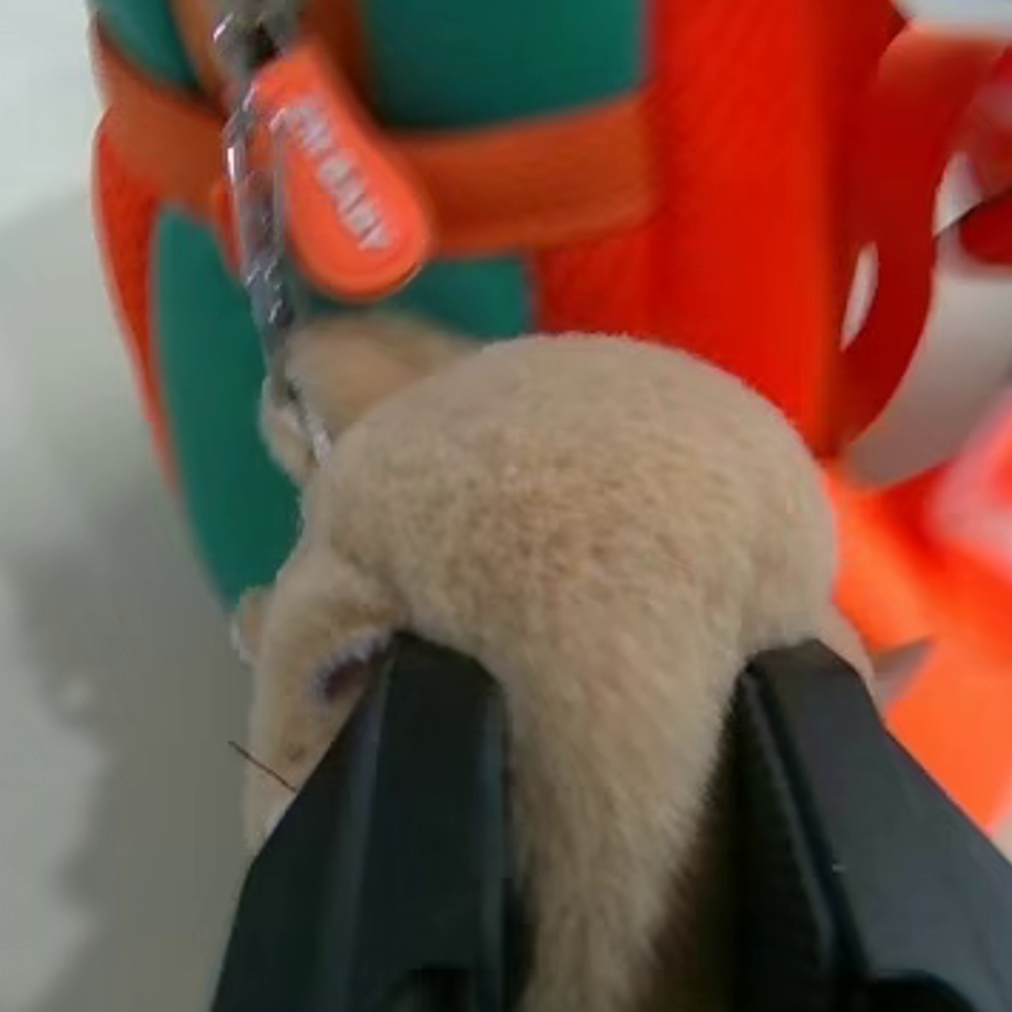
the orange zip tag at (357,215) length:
2.7 cm.
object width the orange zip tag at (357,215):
1.2 cm.
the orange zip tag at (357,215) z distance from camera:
11.4 cm.
